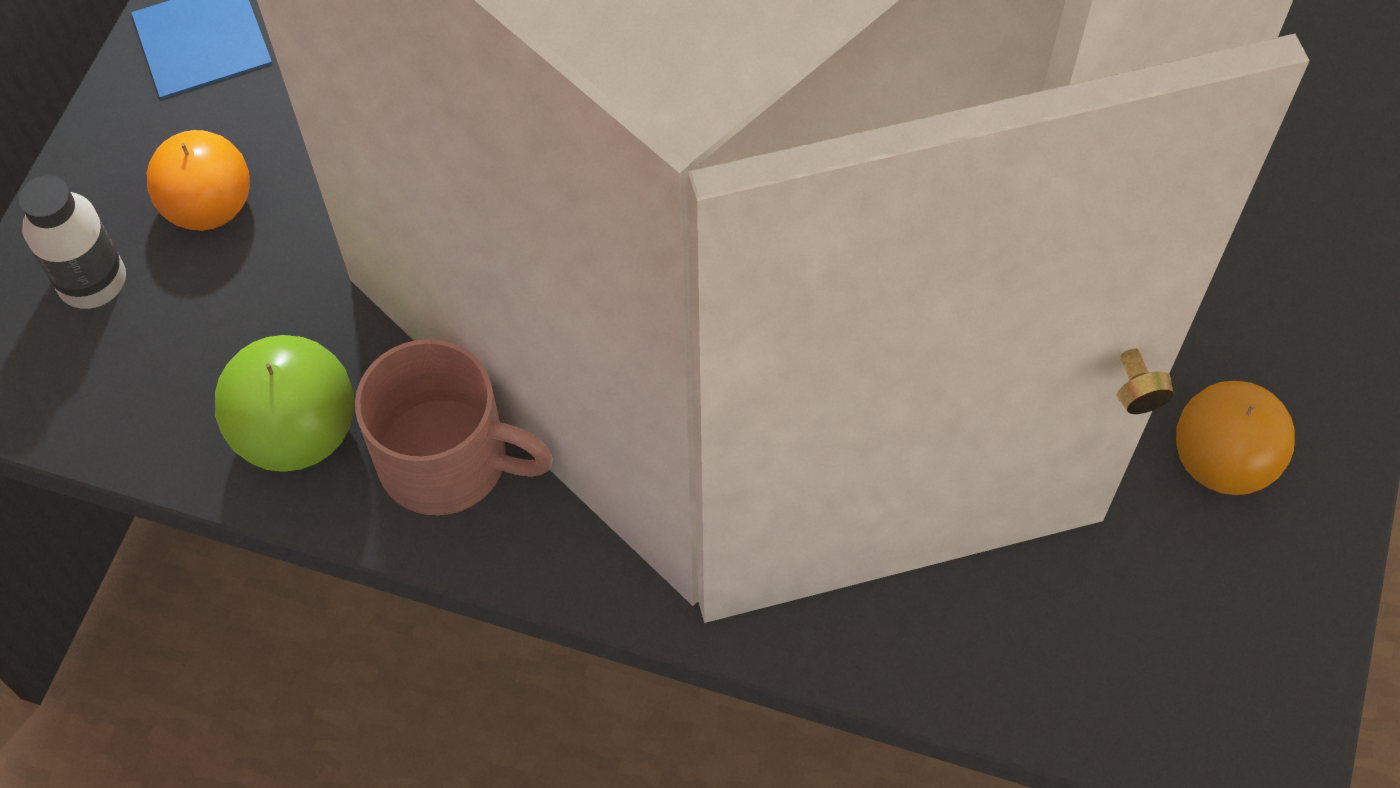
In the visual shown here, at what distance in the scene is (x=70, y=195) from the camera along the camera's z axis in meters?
1.143

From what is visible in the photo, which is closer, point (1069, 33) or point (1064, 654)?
point (1069, 33)

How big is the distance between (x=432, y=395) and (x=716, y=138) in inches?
19.25

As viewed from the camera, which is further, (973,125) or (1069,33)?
(1069,33)

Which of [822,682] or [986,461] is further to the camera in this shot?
[822,682]

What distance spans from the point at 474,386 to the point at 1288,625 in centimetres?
50.6

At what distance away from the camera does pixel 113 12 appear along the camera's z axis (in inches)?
59.93

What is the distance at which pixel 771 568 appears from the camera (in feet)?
3.475

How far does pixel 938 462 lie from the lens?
3.249 feet

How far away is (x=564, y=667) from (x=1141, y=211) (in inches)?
41.06

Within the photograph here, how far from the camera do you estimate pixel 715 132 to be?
724mm

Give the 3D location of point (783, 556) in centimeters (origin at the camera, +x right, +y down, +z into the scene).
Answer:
(4.7, 9.1, 104.8)

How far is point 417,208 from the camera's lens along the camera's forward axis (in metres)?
1.003

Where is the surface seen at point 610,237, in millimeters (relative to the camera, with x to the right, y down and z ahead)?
(-39, -68, 815)

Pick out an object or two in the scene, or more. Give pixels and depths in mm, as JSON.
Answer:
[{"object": "mug", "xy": [434, 418], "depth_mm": 1170}]

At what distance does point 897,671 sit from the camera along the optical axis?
1.095m

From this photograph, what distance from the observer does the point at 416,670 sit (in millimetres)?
1746

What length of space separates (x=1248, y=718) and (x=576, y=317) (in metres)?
0.466
